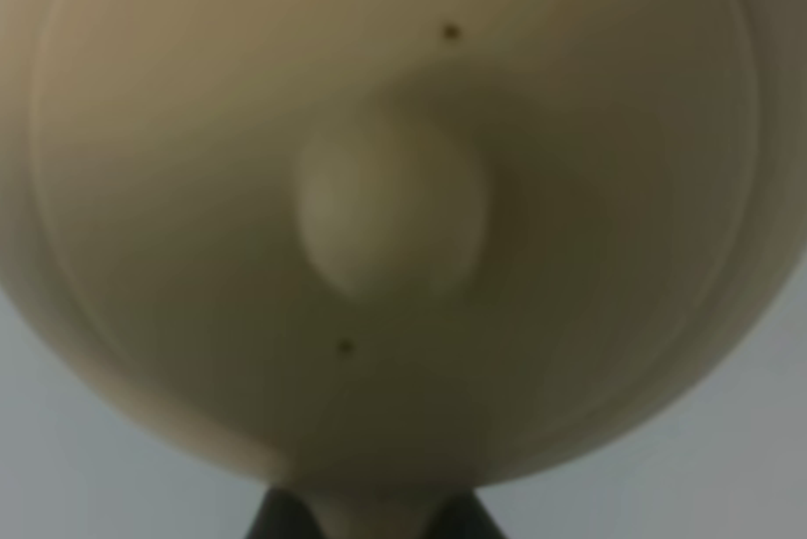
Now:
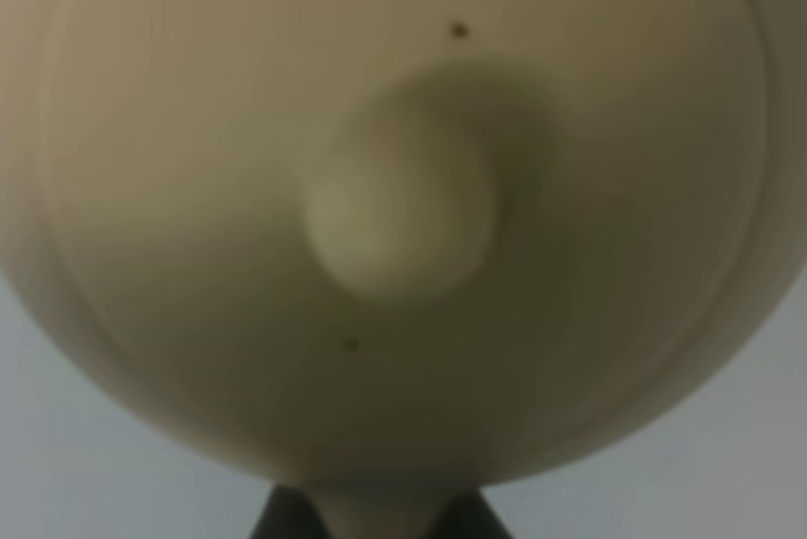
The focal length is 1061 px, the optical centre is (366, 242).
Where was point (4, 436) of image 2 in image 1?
[41, 529]
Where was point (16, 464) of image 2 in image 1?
out of view
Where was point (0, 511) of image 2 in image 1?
out of view
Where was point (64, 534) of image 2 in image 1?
out of view
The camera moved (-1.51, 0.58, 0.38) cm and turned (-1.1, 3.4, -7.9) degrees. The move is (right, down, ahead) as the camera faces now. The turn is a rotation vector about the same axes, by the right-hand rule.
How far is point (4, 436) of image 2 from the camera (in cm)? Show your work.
In image 1: (41, 529)
Lens distortion: small
Without the rotation = (41, 529) rotated by (1.1, -3.4, 7.9) degrees = (-63, 461)
Shift in x = -63 - 4 = -67 px
Pixels from centre = -63 - 366 = -429 px
Depth = (focal length * move right - pixels from centre * move ahead) / shift = (1061 * (-1.51) - (-429) * 0.38) / (-67) = (-1602.11 - (-163.02)) / (-67) = -1439.09 / (-67) = 21.5 cm
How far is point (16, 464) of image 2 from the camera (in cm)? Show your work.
In image 1: out of view, so can't triangulate
Depth ~ 21.9 cm
